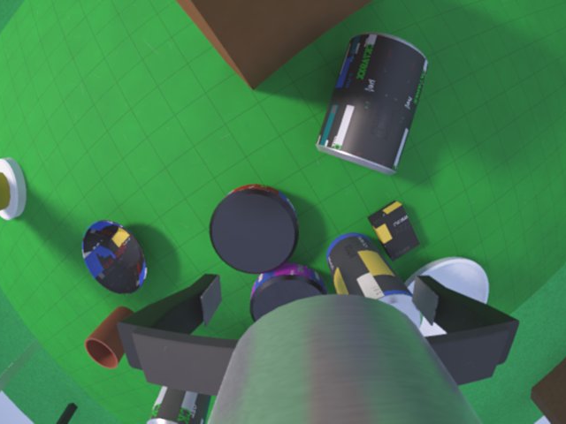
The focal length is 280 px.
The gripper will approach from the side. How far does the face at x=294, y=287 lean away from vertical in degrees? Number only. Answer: 90
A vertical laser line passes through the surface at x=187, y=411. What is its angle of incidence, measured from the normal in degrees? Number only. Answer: 90
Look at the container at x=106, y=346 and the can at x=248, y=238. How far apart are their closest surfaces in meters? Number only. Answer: 0.170
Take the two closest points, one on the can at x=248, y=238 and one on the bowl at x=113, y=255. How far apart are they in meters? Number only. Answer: 0.078
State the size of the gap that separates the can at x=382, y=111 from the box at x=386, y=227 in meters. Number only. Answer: 0.041
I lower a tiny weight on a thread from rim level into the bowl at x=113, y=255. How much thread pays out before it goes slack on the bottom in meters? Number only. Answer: 0.028
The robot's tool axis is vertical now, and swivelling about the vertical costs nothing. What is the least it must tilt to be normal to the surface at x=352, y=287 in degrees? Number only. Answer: 90
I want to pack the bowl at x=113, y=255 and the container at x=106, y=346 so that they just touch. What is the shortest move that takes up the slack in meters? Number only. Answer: 0.042
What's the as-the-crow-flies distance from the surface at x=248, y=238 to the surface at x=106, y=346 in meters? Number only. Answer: 0.213
